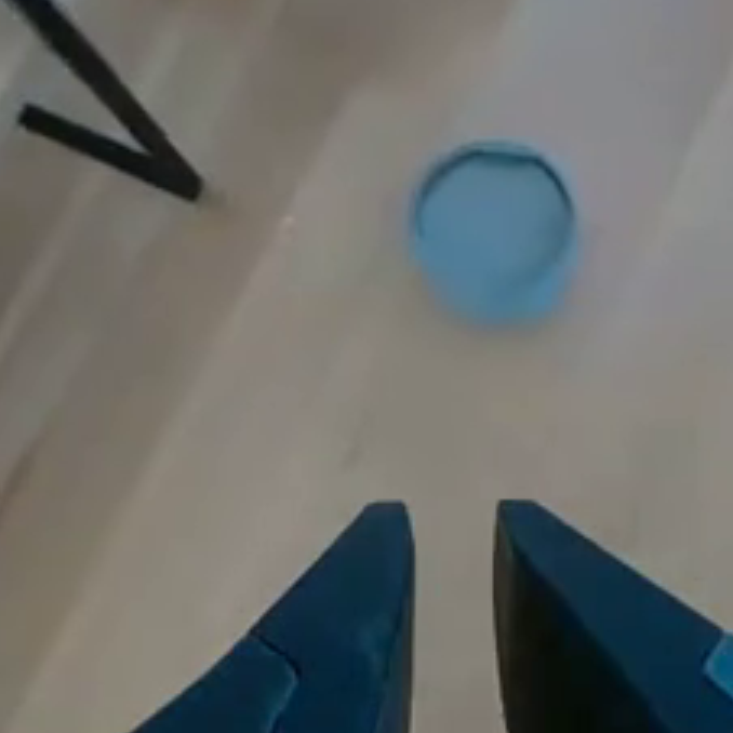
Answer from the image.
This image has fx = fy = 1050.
<question>the blue cup at (x=491, y=235), width
A: 11.6cm
B: 6.2cm</question>
<answer>B</answer>
